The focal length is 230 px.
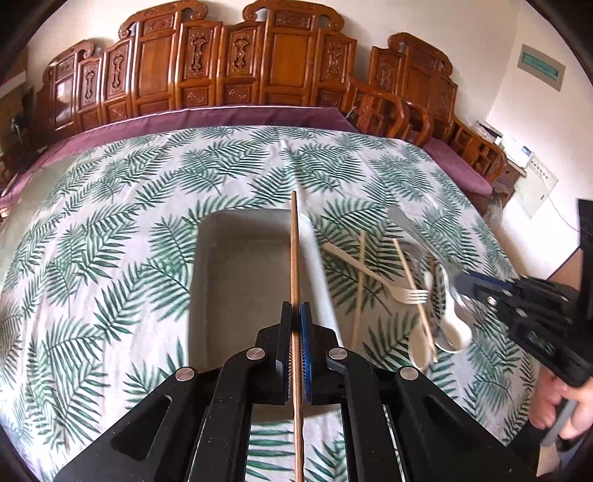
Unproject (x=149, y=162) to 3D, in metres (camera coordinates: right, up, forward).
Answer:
(-0.301, 0.184, 0.372)

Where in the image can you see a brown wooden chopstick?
(294, 251)

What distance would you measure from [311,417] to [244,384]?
0.16 m

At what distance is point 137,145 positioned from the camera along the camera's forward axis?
420 mm

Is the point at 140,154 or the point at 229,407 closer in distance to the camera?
the point at 229,407

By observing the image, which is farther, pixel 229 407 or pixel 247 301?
pixel 247 301

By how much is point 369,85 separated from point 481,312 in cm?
106.5

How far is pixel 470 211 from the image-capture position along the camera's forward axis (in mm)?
453

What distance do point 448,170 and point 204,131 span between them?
97.8cm

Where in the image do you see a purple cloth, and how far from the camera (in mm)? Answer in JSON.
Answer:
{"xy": [222, 114], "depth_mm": 834}

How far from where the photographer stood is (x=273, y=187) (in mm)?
366

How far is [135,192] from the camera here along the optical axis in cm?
31.6

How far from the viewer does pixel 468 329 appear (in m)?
0.23

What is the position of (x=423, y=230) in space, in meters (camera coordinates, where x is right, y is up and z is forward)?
(0.227, 0.039, 0.362)

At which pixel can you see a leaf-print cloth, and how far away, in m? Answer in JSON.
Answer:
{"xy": [149, 208], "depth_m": 0.299}

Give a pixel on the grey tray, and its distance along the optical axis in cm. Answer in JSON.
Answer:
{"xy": [241, 278], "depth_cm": 25.1}

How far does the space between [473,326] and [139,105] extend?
152.5 centimetres

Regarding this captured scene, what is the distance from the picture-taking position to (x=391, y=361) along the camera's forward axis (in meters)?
0.22

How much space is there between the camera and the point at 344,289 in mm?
266

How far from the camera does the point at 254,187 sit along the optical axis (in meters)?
0.36

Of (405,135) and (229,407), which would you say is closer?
(229,407)
